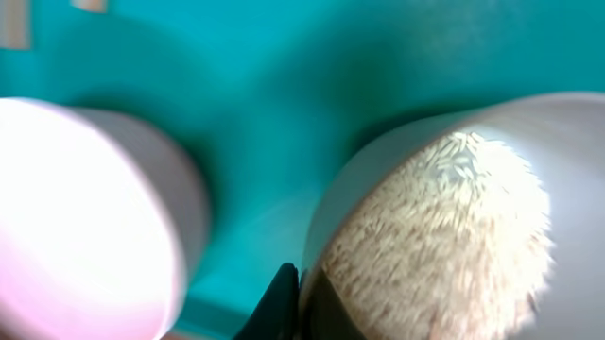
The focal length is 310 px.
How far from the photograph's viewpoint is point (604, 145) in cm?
9.3

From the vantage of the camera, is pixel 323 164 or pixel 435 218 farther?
pixel 323 164

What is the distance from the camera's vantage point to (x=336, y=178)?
0.142 m

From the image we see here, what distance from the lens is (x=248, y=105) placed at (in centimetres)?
14.2

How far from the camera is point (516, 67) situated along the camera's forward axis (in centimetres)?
11.5

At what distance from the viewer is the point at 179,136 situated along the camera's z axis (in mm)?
155

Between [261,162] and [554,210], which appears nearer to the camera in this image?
[554,210]

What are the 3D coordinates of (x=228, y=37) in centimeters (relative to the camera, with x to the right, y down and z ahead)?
(-3.2, -5.8, 13.5)

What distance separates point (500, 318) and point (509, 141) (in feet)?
0.215

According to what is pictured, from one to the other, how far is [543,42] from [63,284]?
0.239 m

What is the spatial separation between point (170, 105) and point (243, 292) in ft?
0.363

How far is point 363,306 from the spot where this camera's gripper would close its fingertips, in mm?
41

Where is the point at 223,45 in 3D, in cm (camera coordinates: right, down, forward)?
(-3.4, -5.5, 13.6)

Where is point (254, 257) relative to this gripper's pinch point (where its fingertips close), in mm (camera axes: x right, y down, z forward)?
(-24, 14, 73)

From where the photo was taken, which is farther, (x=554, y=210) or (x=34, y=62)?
(x=34, y=62)

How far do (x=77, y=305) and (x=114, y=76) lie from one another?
118 millimetres

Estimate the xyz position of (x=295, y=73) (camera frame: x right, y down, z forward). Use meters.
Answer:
(-0.002, -0.042, 0.133)

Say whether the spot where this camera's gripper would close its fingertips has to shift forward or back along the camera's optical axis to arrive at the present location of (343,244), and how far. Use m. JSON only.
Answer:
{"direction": "forward", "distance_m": 0.026}

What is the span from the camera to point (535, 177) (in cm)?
10.7

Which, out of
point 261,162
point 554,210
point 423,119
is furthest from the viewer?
point 261,162

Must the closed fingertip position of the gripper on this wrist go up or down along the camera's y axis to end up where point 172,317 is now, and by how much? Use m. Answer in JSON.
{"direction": "down", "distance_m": 0.031}

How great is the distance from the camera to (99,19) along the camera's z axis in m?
0.146

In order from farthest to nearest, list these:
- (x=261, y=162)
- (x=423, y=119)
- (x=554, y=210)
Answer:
(x=261, y=162) > (x=423, y=119) > (x=554, y=210)

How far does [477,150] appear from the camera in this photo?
0.358 ft

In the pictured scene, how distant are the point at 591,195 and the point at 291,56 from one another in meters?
0.118

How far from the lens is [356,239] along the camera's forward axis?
12.0 cm
